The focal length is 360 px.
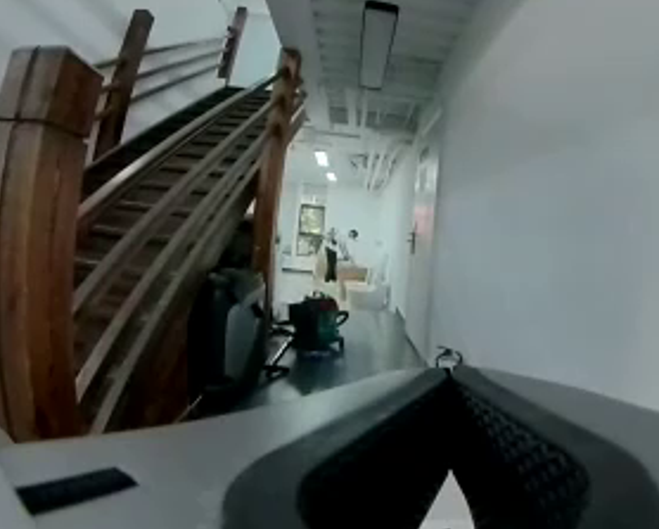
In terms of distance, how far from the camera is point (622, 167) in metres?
0.596

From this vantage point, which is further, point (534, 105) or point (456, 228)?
point (456, 228)

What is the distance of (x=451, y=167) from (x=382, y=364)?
162.8 centimetres

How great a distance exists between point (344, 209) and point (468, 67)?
2.491 metres

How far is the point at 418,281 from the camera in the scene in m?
3.130

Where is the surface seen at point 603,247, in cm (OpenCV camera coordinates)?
(63.3, -1.6, 67.9)

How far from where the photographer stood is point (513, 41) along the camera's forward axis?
1.213m

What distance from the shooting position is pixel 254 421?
8.7cm

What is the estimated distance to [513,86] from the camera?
122.4 centimetres

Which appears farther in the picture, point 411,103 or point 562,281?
point 411,103

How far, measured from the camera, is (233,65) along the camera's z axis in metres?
4.330

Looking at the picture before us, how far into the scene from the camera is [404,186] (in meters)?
3.878

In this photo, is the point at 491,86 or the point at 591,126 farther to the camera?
the point at 491,86

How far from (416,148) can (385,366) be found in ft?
7.282

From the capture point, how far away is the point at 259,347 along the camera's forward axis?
2.465m

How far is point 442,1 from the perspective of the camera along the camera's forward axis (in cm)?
183.0

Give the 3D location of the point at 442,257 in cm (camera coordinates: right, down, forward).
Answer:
(74.4, -3.4, 234.3)

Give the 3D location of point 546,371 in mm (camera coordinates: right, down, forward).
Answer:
(621, 350, 942)

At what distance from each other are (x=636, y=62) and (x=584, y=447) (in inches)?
35.29

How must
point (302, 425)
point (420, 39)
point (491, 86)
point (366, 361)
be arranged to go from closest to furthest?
point (302, 425), point (491, 86), point (420, 39), point (366, 361)

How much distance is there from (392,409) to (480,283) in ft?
5.368

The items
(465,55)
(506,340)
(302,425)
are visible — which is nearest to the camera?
(302,425)

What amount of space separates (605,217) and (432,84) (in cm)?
281.0
